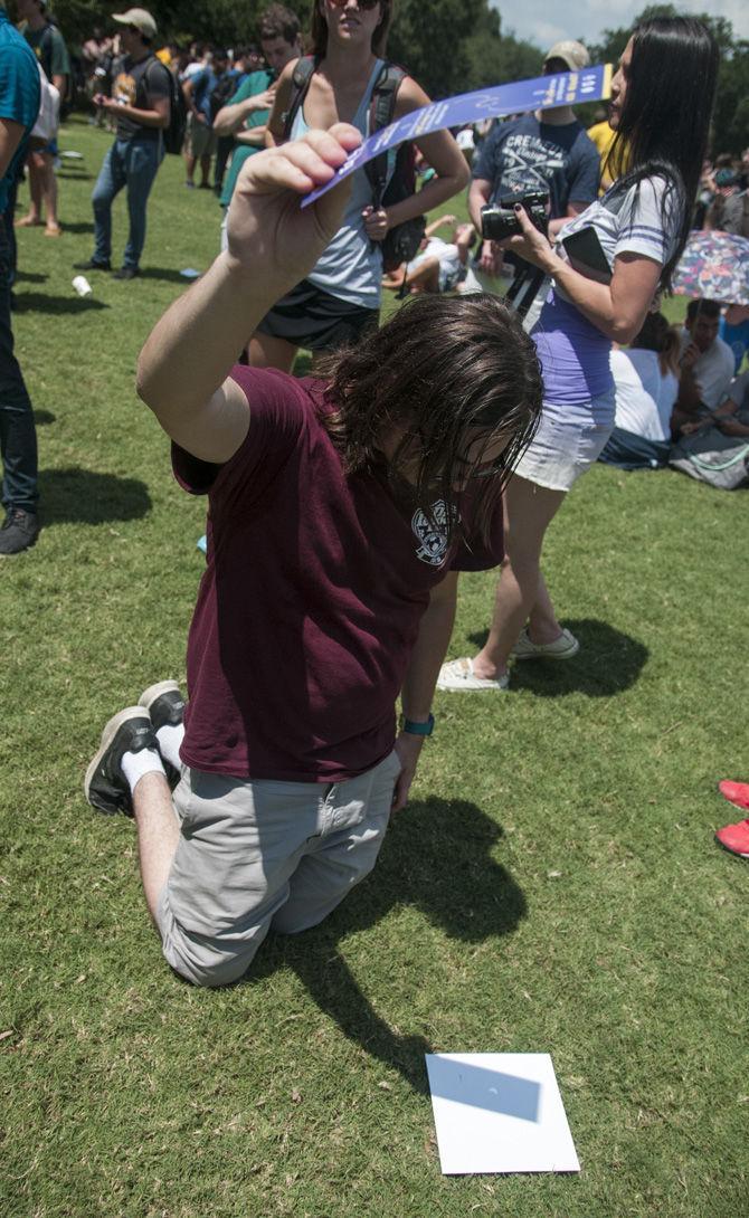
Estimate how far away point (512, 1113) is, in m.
2.156
